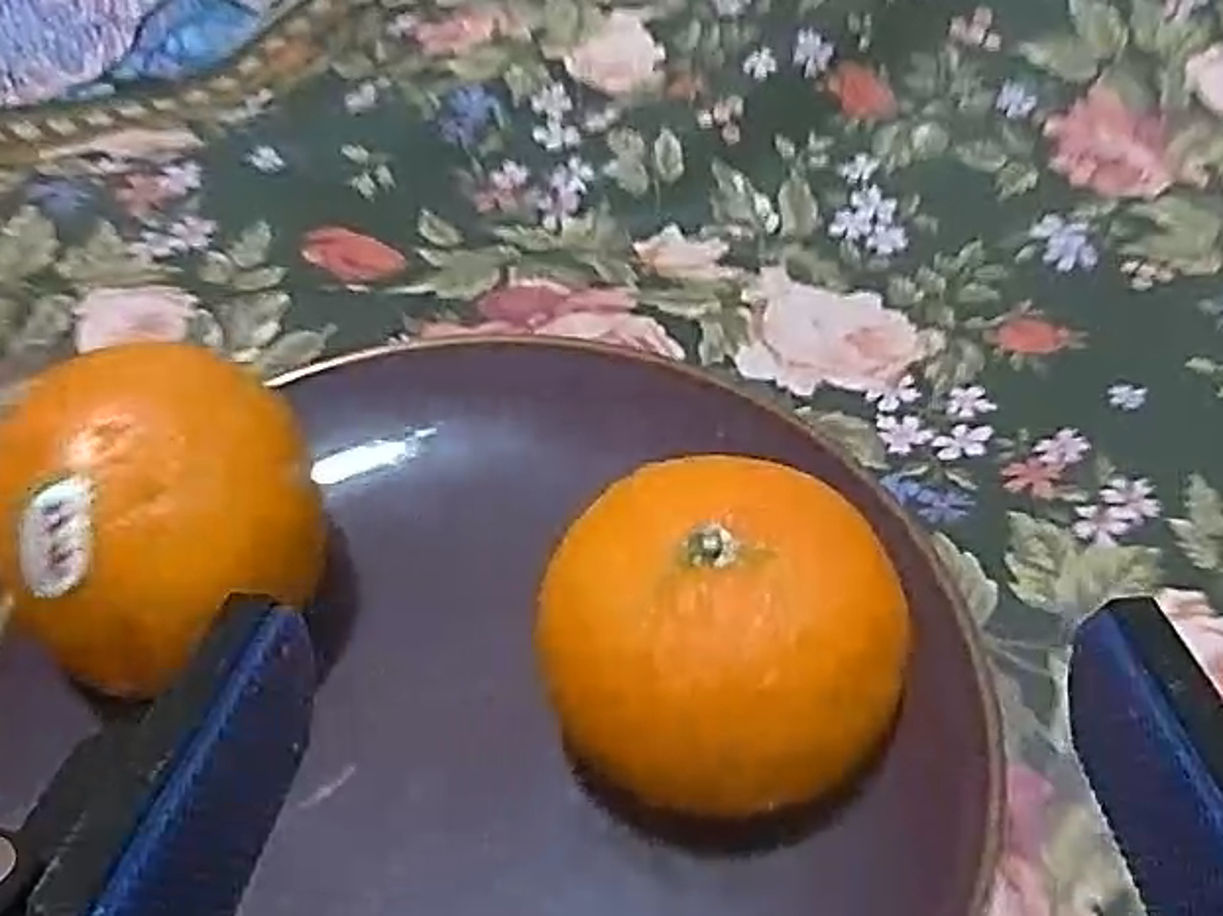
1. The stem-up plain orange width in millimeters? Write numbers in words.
sixty-three millimetres
